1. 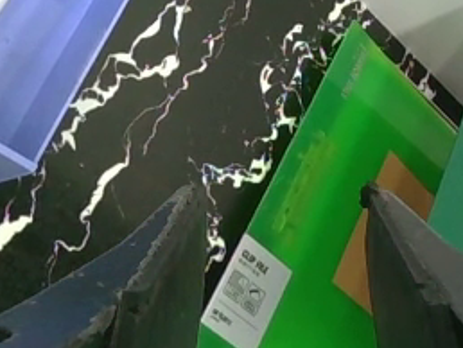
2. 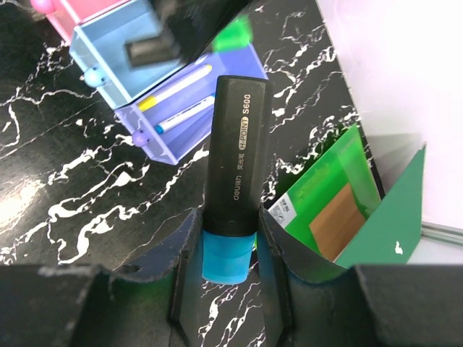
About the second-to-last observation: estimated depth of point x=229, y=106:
54 centimeters
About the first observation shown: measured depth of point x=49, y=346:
7 centimeters
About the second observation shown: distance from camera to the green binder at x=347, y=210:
58 centimeters
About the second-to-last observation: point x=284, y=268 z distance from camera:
53 centimeters
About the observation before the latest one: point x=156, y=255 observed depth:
11 centimeters
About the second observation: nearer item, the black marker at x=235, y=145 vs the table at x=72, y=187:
the black marker
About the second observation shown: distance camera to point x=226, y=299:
45 centimeters
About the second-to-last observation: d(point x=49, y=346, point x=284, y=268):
47 centimeters
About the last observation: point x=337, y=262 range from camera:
38 centimeters
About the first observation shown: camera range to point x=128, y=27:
50 centimeters
